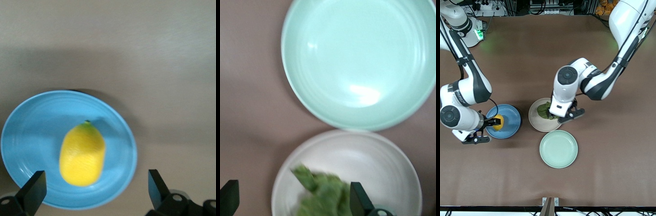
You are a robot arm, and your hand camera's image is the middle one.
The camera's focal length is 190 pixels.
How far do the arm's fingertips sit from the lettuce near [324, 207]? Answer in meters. 0.105 metres
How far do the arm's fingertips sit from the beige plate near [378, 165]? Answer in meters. 0.144 metres
